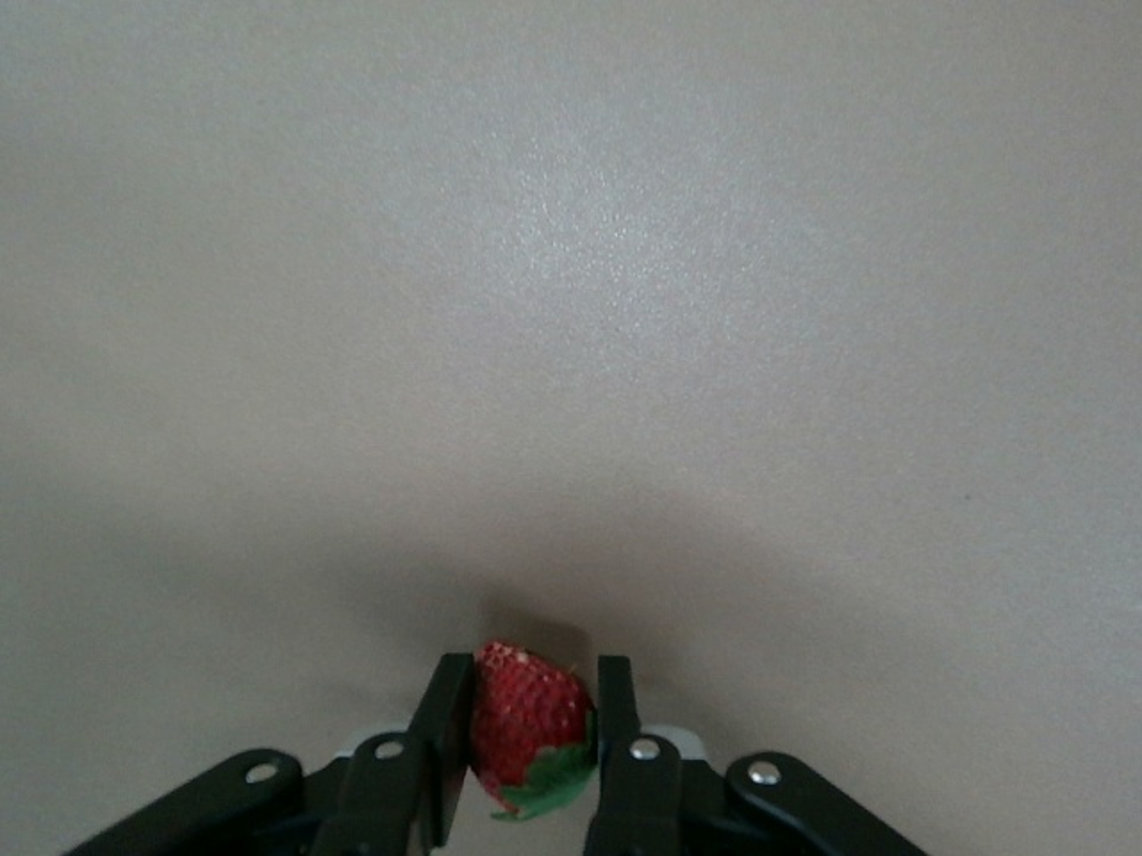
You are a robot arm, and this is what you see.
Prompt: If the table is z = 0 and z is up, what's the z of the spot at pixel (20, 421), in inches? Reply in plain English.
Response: Relative to the table, the height of the spot at pixel (20, 421) is 0.0 inches.

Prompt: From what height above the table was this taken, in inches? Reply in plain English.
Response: The camera is 6.1 inches above the table.

